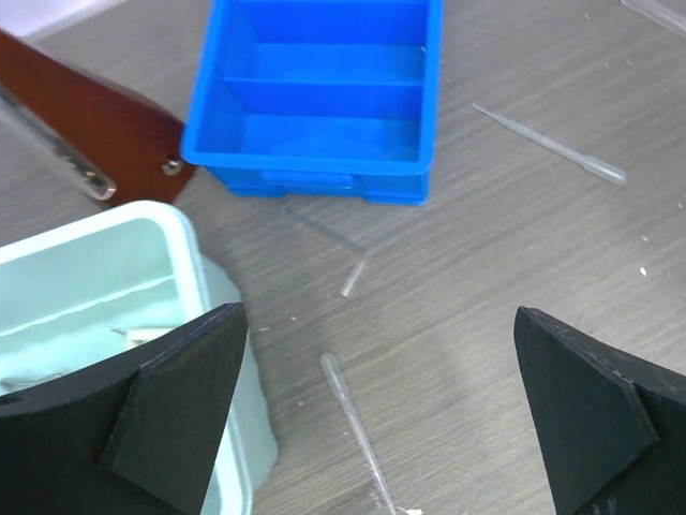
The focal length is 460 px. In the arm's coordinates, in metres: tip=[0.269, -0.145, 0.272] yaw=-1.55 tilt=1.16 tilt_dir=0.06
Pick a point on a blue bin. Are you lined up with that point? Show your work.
Blue bin: pixel (312, 117)
Where the gripper would land if it went straight down: (410, 366)
Error right in the picture ≈ -0.091 m
Error up in the picture ≈ 0.236 m
Picture right, in the arm's axes = (cos(yaw), sin(yaw)) = (cos(-1.55), sin(-1.55)) = (0.021, -1.000)
Picture up, in the arm's axes = (-sin(yaw), cos(yaw)) = (1.000, 0.021)
Move = error right · picture right + error up · picture up = -0.091 · (0.021, -1.000) + 0.236 · (1.000, 0.021) = (0.234, 0.096) m
New position = tip + move = (0.269, -0.145) + (0.234, 0.096) = (0.503, -0.049) m
Length of the move = √(0.234² + 0.096²) = 0.253 m
Lined up (within 0.02 m)? 0.253 ≥ 0.02, so no
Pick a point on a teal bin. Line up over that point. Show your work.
Teal bin: pixel (34, 299)
Where the gripper would land if it went straight down: (410, 366)
Error right in the picture ≈ -0.283 m
Error up in the picture ≈ 0.046 m
Picture right, in the arm's axes = (cos(yaw), sin(yaw)) = (cos(-1.55), sin(-1.55)) = (0.021, -1.000)
Picture up, in the arm's axes = (-sin(yaw), cos(yaw)) = (1.000, 0.021)
Move = error right · picture right + error up · picture up = -0.283 · (0.021, -1.000) + 0.046 · (1.000, 0.021) = (0.040, 0.284) m
New position = tip + move = (0.269, -0.145) + (0.040, 0.284) = (0.309, 0.139) m
Length of the move = √(0.040² + 0.284²) = 0.287 m
Lined up already (within 0.02 m)? 0.287 ≥ 0.02, so no
